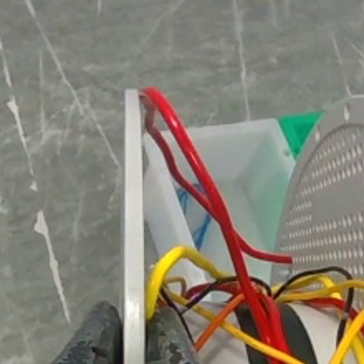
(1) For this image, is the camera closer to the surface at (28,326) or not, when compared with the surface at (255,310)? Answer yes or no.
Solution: No
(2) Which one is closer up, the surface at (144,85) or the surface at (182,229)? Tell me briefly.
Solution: Closer: the surface at (182,229)
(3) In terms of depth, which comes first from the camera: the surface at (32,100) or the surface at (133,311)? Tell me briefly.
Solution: The surface at (133,311) is in front.
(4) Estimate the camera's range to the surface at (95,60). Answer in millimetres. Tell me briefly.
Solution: It's roughly 694mm from the lens.
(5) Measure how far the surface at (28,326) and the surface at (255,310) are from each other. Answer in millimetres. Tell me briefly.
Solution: approx 394mm
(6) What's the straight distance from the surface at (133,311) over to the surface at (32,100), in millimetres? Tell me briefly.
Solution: It's about 554mm.
